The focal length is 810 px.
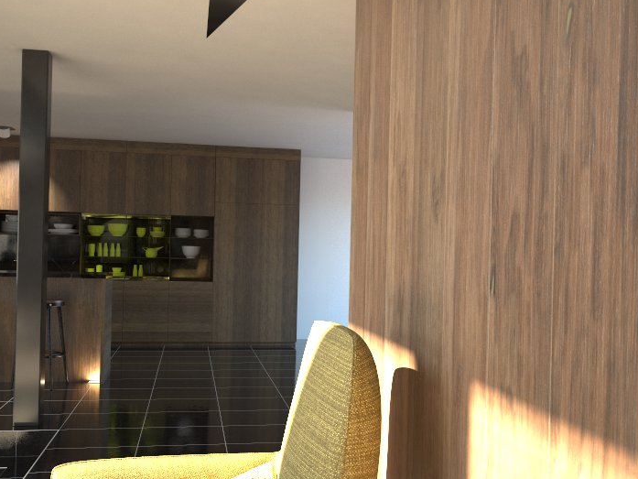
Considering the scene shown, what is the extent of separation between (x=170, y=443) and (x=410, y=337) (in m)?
3.62

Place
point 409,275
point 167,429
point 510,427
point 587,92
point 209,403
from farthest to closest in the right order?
point 209,403 > point 167,429 > point 409,275 > point 510,427 > point 587,92

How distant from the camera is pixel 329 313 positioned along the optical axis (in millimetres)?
12121

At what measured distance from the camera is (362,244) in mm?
2865

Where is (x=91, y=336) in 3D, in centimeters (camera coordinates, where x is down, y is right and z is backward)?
(93, -218, -794)

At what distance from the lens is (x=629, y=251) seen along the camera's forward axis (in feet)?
3.62

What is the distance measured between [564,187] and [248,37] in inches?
171

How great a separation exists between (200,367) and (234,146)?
3.38 meters

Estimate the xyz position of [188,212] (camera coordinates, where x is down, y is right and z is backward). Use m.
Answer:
(-0.35, -1.74, -10.94)

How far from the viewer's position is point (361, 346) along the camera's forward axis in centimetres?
190

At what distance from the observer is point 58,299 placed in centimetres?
764

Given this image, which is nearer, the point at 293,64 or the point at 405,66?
the point at 405,66

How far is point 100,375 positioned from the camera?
7794 mm

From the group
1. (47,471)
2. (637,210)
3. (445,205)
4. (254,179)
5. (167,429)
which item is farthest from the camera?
(254,179)

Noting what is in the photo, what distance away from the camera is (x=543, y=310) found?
1374 millimetres

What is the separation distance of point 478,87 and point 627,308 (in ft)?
2.49

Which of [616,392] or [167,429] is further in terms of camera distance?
[167,429]

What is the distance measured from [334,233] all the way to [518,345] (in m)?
10.7

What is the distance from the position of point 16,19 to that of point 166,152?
18.8 ft

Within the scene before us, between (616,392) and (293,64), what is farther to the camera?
(293,64)

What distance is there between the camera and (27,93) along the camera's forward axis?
5.95 metres

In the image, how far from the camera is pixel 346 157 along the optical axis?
1189 centimetres

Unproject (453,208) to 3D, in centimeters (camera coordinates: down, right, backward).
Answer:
(-7, 31, -187)
